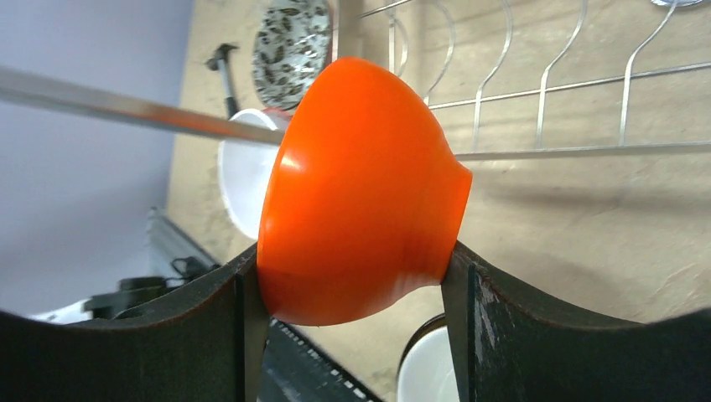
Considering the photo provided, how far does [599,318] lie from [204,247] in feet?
1.924

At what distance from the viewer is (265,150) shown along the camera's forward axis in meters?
0.350

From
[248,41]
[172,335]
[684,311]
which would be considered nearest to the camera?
[172,335]

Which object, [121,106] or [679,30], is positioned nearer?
[121,106]

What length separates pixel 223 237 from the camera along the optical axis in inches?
20.96

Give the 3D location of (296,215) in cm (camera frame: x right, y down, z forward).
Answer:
(-1.9, 0.2, 10.5)

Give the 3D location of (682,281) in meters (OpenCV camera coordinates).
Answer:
(0.174, 0.041, 0.196)

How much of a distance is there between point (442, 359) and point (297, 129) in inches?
7.10

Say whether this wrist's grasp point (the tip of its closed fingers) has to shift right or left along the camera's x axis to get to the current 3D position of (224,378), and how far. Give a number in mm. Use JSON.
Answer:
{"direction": "left", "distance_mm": 32}

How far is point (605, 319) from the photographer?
71 millimetres

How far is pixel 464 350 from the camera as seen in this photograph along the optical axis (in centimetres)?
11.0

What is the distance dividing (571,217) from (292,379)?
1.113 feet

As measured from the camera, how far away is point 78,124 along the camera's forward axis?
1.920 ft

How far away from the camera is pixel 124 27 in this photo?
58.9 centimetres

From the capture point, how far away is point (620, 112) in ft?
0.706

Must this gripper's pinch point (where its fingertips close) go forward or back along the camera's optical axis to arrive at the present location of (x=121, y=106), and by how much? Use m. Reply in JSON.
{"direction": "forward", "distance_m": 0.019}

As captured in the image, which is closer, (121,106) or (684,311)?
(121,106)

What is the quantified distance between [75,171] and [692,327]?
769mm

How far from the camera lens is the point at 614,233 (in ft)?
0.711

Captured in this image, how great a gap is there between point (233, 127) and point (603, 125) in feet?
0.732

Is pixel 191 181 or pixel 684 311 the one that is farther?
pixel 191 181

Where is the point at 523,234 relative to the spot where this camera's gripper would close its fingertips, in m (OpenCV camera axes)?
(0.113, 0.004, 0.102)

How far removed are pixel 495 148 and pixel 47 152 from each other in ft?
2.200

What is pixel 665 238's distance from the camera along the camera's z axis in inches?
7.91

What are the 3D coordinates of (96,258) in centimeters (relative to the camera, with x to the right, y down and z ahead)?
(-49.4, 9.5, 66.8)

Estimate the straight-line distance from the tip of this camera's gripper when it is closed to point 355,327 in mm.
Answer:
232

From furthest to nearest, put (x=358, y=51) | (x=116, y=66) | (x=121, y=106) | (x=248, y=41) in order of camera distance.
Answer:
(x=116, y=66)
(x=248, y=41)
(x=358, y=51)
(x=121, y=106)
